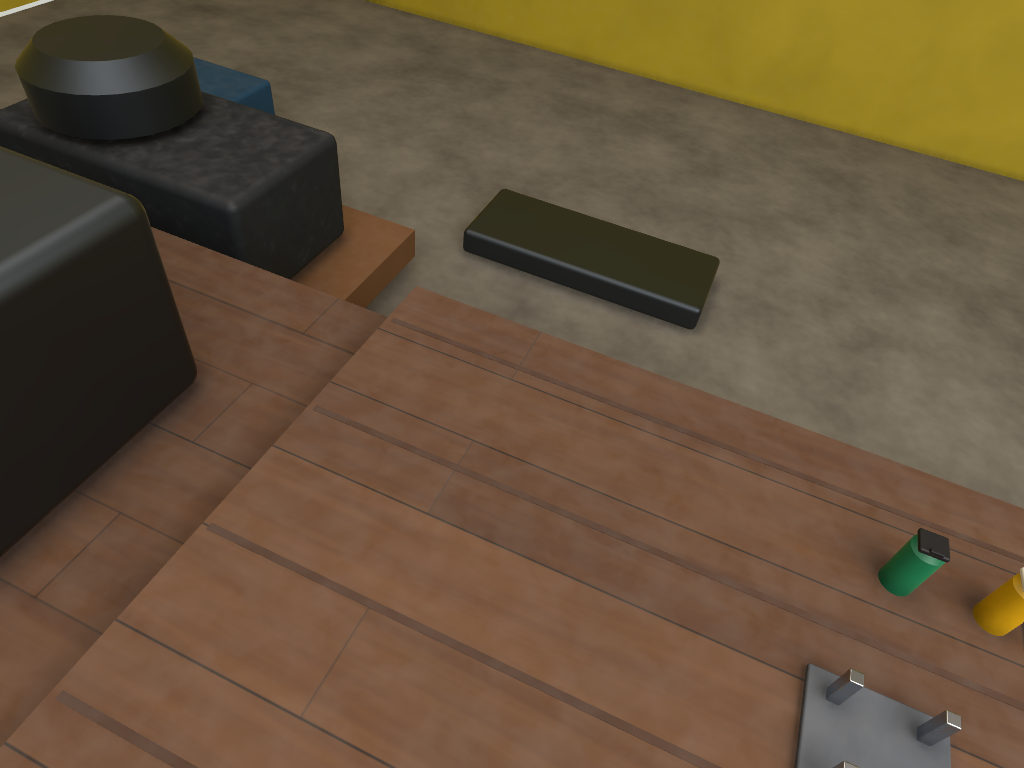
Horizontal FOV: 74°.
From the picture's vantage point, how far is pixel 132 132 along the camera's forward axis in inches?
71.88

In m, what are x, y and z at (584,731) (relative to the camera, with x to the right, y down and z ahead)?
(0.078, 0.374, 0.731)

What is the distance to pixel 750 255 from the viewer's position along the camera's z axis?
2729 millimetres

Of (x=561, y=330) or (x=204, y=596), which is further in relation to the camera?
(x=561, y=330)

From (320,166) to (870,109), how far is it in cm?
297.0

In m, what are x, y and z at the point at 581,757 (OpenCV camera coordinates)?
(0.073, 0.393, 0.714)

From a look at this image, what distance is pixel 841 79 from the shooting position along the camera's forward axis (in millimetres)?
3485

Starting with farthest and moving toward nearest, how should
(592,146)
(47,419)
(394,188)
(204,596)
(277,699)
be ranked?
(592,146), (394,188), (47,419), (204,596), (277,699)

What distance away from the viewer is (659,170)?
3134 mm

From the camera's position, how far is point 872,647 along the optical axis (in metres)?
0.833

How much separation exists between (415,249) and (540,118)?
1.281 meters

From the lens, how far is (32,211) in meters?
0.815

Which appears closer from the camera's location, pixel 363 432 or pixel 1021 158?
pixel 363 432

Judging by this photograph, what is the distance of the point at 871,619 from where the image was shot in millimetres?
858

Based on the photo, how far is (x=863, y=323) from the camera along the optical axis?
2.498 m

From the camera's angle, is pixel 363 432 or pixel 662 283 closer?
pixel 363 432

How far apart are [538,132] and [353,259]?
149.4 centimetres

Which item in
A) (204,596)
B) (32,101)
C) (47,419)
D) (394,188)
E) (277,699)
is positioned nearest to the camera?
(277,699)

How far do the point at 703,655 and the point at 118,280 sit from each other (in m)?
0.865

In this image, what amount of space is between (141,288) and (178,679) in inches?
19.82

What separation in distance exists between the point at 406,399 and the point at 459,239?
1.669 meters

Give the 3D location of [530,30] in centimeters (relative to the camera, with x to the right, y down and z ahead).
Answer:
(10.8, -205.8, 395.3)

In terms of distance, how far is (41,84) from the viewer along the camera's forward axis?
1.728 meters
